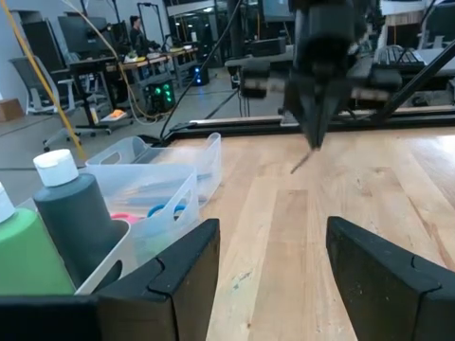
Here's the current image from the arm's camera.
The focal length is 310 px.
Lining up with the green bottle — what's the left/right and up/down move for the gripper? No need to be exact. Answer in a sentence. Shift it 16 centimeters left and 6 centimeters down.
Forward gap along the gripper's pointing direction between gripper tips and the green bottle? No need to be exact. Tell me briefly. 7 centimeters ahead.
